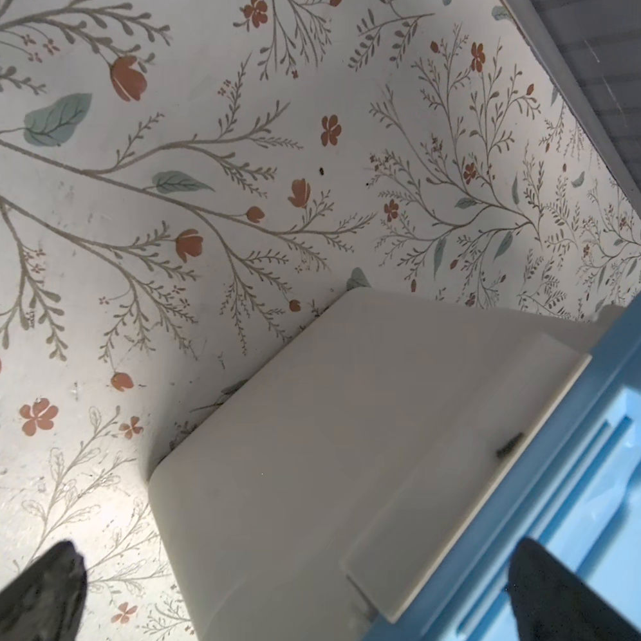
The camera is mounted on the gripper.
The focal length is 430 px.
To bring the tool in line with the bin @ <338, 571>, nudge it right.
The gripper's vertical error to the bin, expressed in its own frame, is 4.1 cm down.
Seen from the wrist camera, the lid @ <608, 488> is offset from the fingertips by 10.2 cm right.
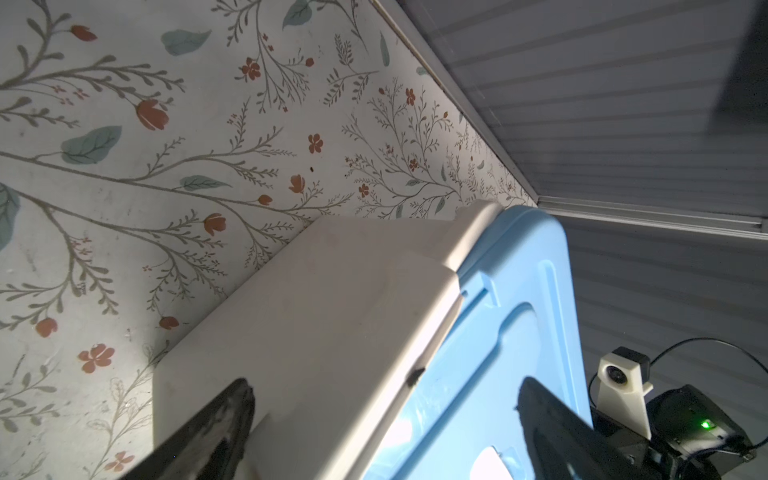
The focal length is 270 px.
To bring the tool in line with the lid @ <529, 265>, nudge it right.
The gripper's vertical error to the lid @ <529, 265>, expressed in its own frame, is 2.1 cm up.
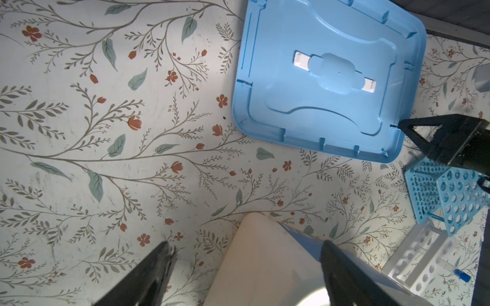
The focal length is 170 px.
To bring the tool in line with the lid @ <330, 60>, nudge it right.
The gripper's vertical error to the lid, expressed in its own frame, is 8.9 cm up.
